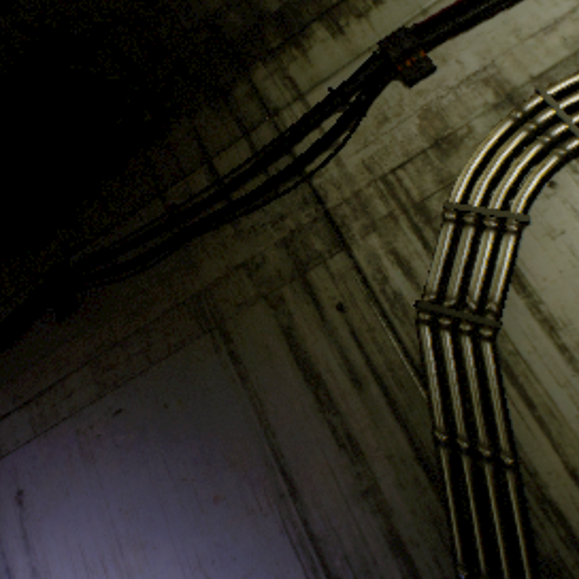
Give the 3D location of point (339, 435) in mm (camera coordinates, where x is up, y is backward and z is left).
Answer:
(-824, -4168, -260)

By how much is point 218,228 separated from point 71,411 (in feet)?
5.61

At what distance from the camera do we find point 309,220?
4467 millimetres

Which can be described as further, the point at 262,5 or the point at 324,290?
the point at 262,5

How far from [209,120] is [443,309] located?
7.12 ft

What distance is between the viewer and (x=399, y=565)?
12.9 ft

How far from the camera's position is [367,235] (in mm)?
4310

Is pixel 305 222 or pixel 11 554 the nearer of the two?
pixel 305 222

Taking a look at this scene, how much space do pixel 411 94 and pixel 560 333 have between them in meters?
1.67

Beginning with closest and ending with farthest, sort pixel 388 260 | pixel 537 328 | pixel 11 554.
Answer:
pixel 537 328 → pixel 388 260 → pixel 11 554

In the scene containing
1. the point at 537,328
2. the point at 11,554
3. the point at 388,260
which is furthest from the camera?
the point at 11,554

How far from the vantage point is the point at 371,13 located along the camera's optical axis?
4.56m

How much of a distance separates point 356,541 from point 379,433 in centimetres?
60

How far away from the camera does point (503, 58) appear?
419cm

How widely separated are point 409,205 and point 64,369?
2.74 m

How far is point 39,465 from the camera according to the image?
4.91 m

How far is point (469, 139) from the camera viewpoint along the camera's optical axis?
4.18 meters

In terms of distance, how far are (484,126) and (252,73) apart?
1.67 meters

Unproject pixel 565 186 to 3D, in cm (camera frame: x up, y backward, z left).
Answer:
(60, -395, -149)

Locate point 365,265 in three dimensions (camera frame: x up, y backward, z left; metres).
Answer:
(0.17, -4.28, -0.44)

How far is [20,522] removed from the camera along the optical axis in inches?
192

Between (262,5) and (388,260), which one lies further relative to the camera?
(262,5)

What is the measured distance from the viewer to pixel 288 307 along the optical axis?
4419 mm
